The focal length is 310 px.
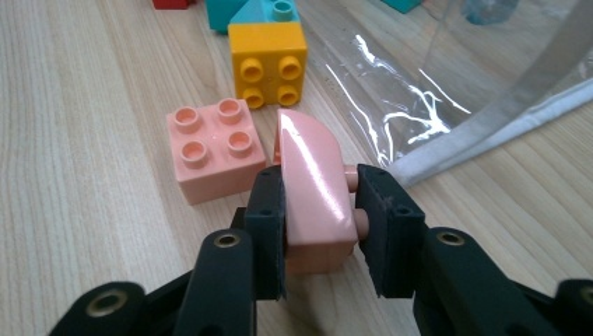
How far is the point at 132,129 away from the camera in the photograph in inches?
5.35

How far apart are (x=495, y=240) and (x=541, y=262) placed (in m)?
0.018

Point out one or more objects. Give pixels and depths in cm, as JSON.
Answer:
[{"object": "yellow brick", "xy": [270, 63], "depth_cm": 12.8}, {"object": "square pink brick", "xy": [213, 147], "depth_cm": 11.2}, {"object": "curved pink brick", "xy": [315, 189], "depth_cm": 8.6}]

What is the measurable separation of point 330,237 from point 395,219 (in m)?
0.017

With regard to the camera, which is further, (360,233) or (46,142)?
(46,142)

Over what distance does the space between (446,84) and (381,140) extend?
59 millimetres

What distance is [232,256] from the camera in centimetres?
6.1

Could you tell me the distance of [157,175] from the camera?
12.5 centimetres

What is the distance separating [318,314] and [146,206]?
0.076 metres

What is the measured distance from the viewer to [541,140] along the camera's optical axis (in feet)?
0.499

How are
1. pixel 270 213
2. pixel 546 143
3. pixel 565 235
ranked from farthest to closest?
1. pixel 546 143
2. pixel 565 235
3. pixel 270 213

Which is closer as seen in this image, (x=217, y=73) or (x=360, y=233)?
(x=360, y=233)

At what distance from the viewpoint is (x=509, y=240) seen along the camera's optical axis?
4.84 inches

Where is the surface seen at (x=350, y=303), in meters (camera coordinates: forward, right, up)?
(0.106, 0.019, -0.047)

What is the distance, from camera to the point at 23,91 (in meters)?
0.142

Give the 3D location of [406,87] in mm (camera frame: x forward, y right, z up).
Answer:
(164, 59, 44)

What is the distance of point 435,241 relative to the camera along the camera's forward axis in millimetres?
65

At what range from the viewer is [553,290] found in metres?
0.114
